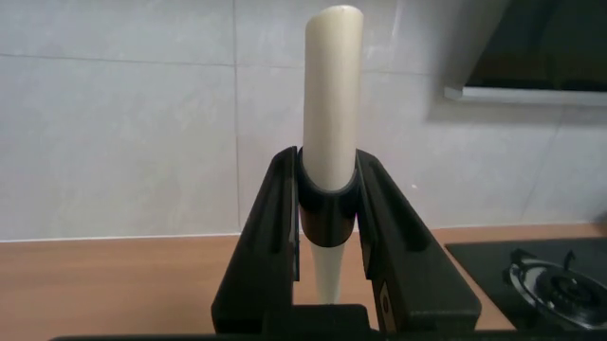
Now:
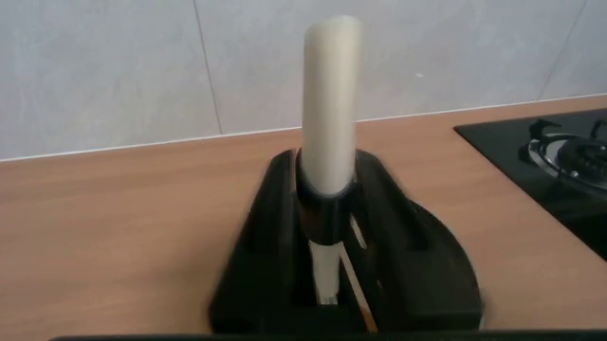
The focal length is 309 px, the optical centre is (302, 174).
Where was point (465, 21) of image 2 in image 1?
[453, 158]
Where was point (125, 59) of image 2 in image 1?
[169, 163]
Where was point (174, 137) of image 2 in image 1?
[195, 229]
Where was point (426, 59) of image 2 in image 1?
[420, 184]
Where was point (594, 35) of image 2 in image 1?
[560, 176]
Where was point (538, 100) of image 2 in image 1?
[519, 223]
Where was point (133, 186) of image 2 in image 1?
[158, 278]
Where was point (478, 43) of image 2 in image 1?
[464, 175]
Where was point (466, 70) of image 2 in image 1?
[454, 195]
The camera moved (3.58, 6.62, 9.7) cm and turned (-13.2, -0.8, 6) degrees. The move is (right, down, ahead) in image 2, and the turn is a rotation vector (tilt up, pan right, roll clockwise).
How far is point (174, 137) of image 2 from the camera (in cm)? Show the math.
Match in image 1: (195, 229)
Lens distortion: small
Without the rotation = (195, 229) rotated by (13.2, 0.8, -6) degrees = (204, 168)
Disparity in y = 168 - 137 = 31 px
Pixels from centre = 168 - 174 = -6 px
Depth = (focal length * move down - pixels from centre * move ahead) / disparity = (309 * 6.62 - (-6) * 9.7) / 31 = (2045.58 - (-58.2)) / 31 = 2103.78 / 31 = 67.9 cm
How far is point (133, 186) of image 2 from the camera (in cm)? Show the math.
Match in image 1: (158, 278)
Lens distortion: small
Without the rotation = (158, 278) rotated by (13.2, 0.8, -6) degrees = (178, 216)
Disparity in x = 178 - 133 = 45 px
Pixels from centre = 178 - 302 = -124 px
Depth = (focal length * move right - pixels from centre * move ahead) / disparity = (309 * 3.58 - (-124) * 9.7) / 45 = (1106.22 - (-1202.8)) / 45 = 2309.02 / 45 = 51.3 cm
